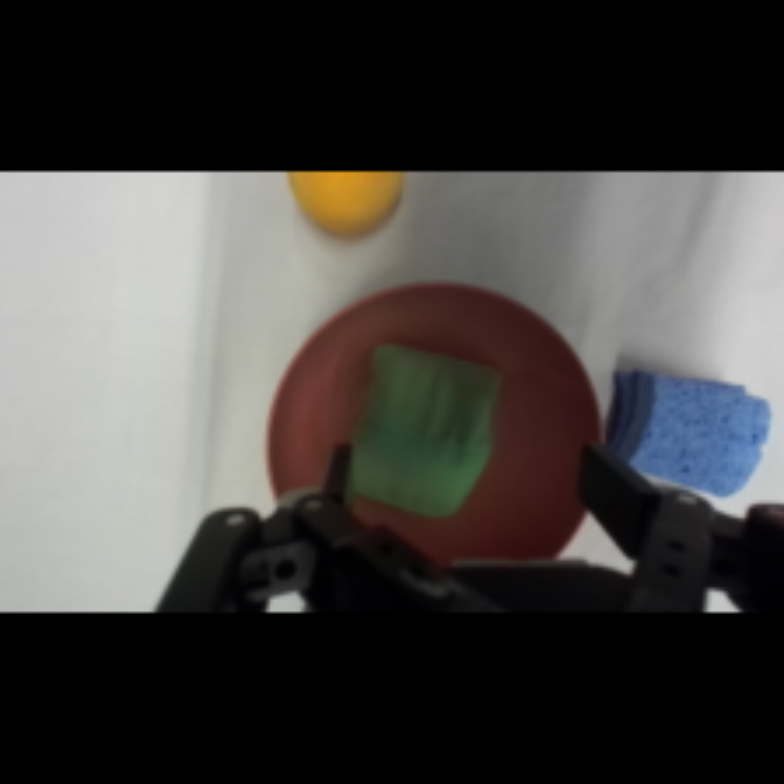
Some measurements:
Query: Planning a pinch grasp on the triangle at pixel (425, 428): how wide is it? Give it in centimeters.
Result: It measures about 7.9 cm.
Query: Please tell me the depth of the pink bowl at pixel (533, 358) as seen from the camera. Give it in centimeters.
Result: That's 23.5 cm.
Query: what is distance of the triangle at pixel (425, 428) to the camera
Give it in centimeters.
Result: Approximately 24.8 cm.
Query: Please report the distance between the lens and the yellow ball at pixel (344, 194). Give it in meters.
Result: Looks like 0.213 m.
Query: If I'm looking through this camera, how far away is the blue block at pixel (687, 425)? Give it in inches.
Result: Roughly 9.3 in from the viewpoint.
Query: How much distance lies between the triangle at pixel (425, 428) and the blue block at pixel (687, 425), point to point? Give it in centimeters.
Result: roughly 14.7 cm
